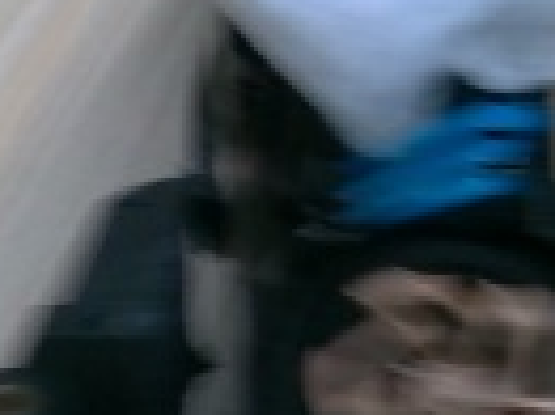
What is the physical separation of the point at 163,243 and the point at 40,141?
0.08 metres

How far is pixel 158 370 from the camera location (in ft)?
0.23

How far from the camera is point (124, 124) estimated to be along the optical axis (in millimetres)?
158

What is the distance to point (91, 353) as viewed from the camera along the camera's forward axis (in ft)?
0.23

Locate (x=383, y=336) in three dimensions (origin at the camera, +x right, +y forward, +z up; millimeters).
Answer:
(8, 71, -10)

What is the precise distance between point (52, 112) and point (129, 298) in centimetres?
9.1

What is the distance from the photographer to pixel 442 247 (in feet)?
0.24

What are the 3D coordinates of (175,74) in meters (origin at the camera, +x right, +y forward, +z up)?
(-0.018, 0.163, 0.024)

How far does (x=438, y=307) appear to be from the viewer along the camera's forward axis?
0.234ft

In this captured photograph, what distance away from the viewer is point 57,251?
0.14 m

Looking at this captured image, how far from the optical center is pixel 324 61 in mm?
63

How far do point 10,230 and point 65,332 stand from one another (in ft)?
0.26

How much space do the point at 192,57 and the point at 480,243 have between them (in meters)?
0.10

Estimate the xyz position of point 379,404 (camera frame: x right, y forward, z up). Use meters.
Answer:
(0.008, 0.071, -0.015)

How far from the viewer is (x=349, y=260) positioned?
7.3 cm

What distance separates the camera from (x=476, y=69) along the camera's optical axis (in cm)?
6.6

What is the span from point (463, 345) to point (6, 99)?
0.375 ft
